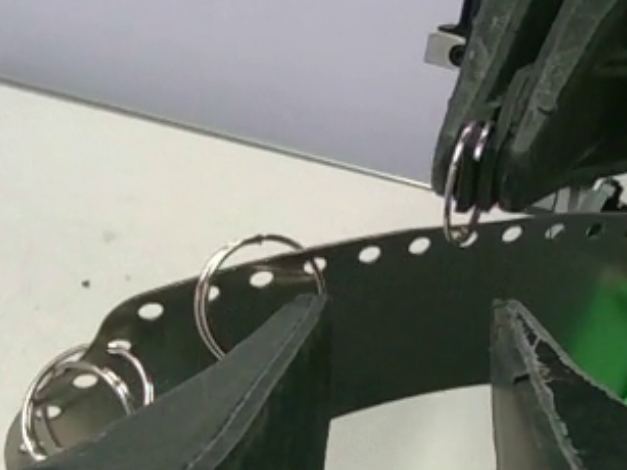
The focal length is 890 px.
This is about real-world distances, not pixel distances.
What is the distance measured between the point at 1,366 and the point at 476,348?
45.7 cm

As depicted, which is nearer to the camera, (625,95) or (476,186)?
(476,186)

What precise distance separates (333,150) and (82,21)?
280mm

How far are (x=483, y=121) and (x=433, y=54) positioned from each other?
9.1 cm

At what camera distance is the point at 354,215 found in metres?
0.745

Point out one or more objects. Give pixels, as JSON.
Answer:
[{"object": "keyring", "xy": [466, 186]}]

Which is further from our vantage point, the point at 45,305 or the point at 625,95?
the point at 45,305

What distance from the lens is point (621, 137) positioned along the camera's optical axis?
0.205 meters

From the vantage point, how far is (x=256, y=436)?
3.59 inches

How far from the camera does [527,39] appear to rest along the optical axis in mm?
175

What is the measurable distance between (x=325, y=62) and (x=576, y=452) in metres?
0.781

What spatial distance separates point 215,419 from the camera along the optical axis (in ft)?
0.308

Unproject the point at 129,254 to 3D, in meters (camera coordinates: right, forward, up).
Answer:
(-0.131, 0.673, -0.014)

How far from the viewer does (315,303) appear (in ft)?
0.464

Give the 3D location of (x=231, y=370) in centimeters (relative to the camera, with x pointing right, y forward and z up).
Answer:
(-0.9, 10.9, -1.6)

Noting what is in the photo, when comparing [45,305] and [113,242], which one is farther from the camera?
[113,242]

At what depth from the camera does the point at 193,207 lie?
2.405ft

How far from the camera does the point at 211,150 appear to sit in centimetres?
81.9
